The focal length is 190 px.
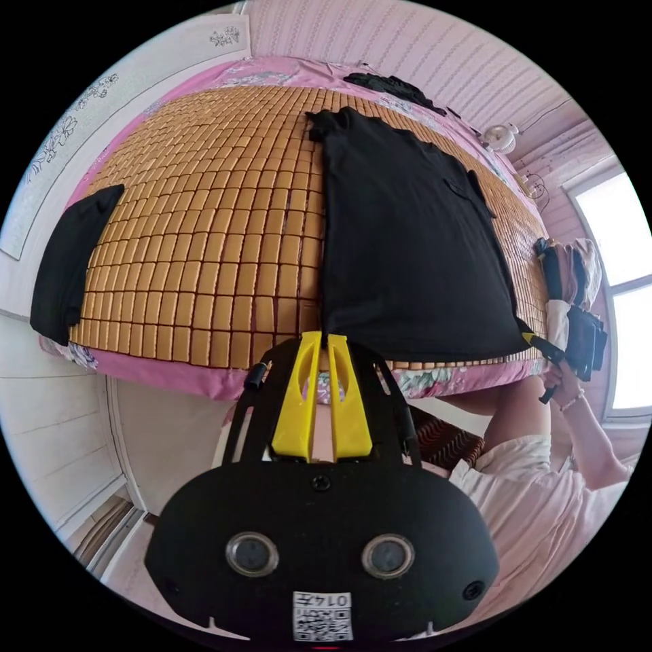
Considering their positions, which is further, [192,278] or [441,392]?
[441,392]

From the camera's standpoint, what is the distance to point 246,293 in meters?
0.212

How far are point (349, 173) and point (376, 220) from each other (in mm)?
106

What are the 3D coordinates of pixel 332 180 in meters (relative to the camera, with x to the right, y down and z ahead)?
(0.005, -0.237, 0.246)

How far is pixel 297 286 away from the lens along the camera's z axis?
22.6 centimetres

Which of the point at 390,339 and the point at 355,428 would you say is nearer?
the point at 355,428

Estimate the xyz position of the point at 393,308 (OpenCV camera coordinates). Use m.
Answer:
(0.085, -0.031, 0.245)

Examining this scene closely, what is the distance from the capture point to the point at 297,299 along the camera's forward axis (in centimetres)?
22.5

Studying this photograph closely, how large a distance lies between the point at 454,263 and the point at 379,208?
16.6 centimetres

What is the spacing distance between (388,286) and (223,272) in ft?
0.703

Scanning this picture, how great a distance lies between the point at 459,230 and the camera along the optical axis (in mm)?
311

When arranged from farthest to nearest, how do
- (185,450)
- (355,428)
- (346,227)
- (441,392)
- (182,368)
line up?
(185,450) → (441,392) → (346,227) → (182,368) → (355,428)

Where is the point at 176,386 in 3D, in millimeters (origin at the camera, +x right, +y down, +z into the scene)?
(-208, 75, 204)

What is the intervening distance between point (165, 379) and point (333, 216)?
32.3 cm

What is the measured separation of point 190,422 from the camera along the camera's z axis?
2.062ft

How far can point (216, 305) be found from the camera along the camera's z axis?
0.670ft

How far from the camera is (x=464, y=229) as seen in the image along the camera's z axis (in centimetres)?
31.8

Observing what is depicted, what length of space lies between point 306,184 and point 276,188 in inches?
1.86

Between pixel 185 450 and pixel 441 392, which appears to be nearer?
pixel 441 392

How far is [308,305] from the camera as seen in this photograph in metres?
0.226

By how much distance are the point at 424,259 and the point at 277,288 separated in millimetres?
229

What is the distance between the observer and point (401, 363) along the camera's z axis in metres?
0.251

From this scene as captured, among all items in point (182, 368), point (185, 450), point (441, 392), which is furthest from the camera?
point (185, 450)
